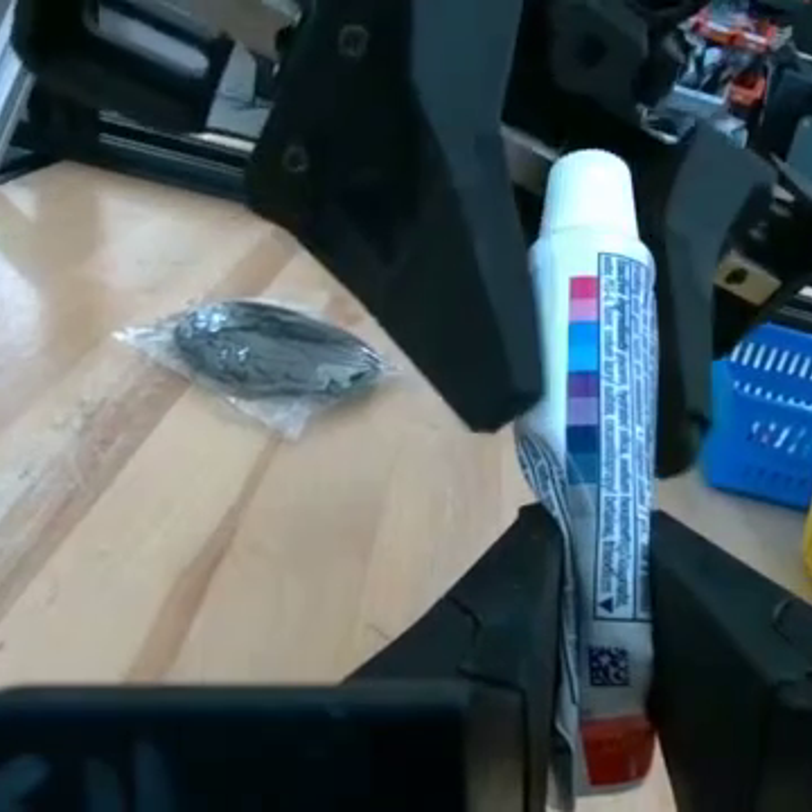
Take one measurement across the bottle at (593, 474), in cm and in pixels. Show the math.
Actual size: about 1.8 cm
Opposite edges: (526, 474), (652, 475)
Apparent size = sqrt((652 - 526)^2 + (475 - 474)^2) = 126 px
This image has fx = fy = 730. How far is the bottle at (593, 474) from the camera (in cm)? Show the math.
Distance from the camera = focal length * actual size / apparent size = 730 * 1.8 / 126 = 10.4 cm
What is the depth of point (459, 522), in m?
0.31
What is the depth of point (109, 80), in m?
0.13
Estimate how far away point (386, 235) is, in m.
0.12
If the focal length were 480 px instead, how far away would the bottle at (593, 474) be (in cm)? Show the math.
Distance from the camera = focal length * actual size / apparent size = 480 * 1.8 / 126 = 6.9 cm
